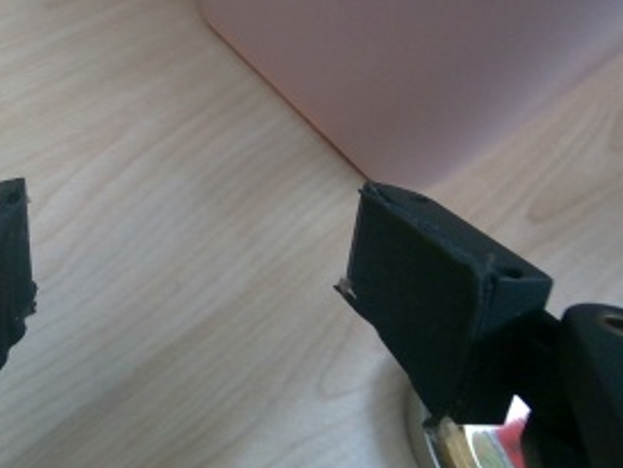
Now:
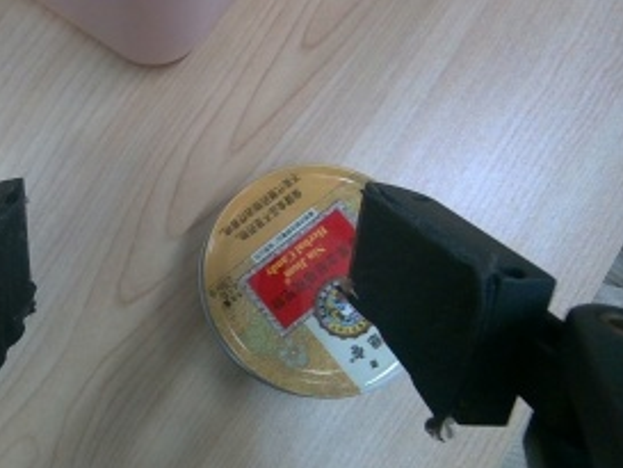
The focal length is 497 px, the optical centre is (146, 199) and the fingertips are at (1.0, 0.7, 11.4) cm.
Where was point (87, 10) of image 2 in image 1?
[344, 122]
